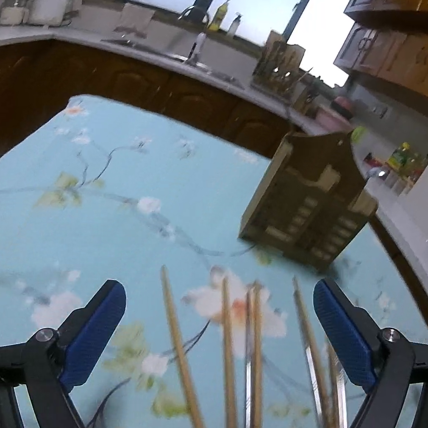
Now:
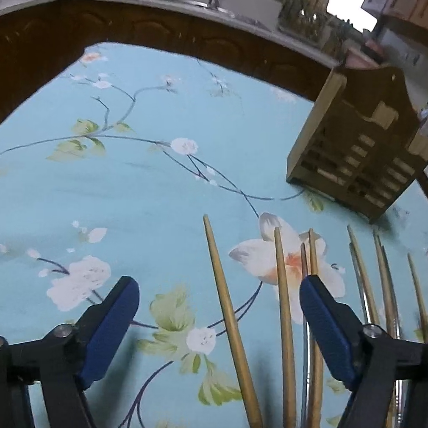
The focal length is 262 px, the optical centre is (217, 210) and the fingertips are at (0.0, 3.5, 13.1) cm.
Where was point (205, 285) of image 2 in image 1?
[159, 322]
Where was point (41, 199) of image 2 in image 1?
[27, 240]
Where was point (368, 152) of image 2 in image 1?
[311, 213]
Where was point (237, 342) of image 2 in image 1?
[184, 369]
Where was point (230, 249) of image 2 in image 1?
[181, 295]
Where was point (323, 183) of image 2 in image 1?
[271, 240]
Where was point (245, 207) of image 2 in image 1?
[199, 259]
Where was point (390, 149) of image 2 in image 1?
[334, 209]
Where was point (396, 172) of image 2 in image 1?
[341, 228]
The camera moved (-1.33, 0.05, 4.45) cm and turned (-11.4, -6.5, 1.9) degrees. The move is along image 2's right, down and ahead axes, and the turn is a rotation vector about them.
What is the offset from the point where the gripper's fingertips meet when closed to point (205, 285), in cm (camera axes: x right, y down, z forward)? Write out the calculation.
Match in image 1: (159, 322)
Lens distortion: too large to triangulate
Depth by eye ≈ 18.0 cm
Right of the camera = (x − centre x) × depth ÷ focal length = (205 − 217) × 18.0 ÷ 262 = -0.8 cm
Down from the camera = (y − centre y) × depth ÷ focal length = (285 − 210) × 18.0 ÷ 262 = 5.2 cm
From the fingertips = (right, down, depth) − fingertips = (-0.8, 5.2, 18.0) − (0.0, 3.5, 13.1) = (-0.8, 1.7, 4.9) cm
Would the fingertips close on that exact spot? no
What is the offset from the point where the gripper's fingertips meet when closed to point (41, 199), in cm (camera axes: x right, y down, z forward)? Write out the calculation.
Match in image 1: (27, 240)
Lens distortion: too large to triangulate
Depth by eye ≈ 17.4 cm
Right of the camera ≈ -13.9 cm
Down from the camera ≈ -0.8 cm
From the fingertips = (right, down, depth) − fingertips = (-13.9, -0.8, 17.4) − (0.0, 3.5, 13.1) = (-13.9, -4.3, 4.3) cm
Would the fingertips close on that exact spot? no
